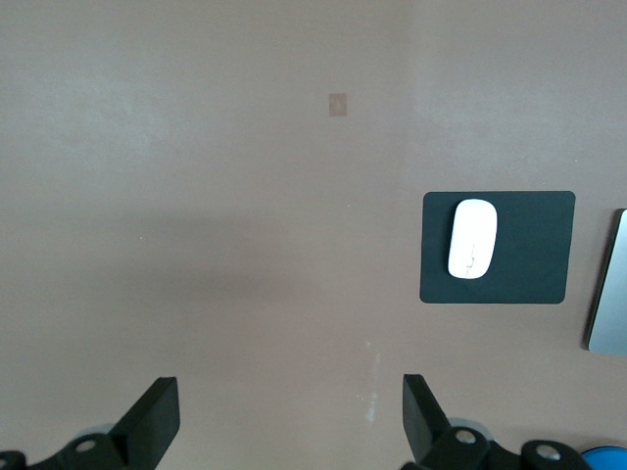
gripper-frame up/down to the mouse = Up by 1.3 in
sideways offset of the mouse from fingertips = Right by 8.8 in
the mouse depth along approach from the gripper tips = 14.1 in
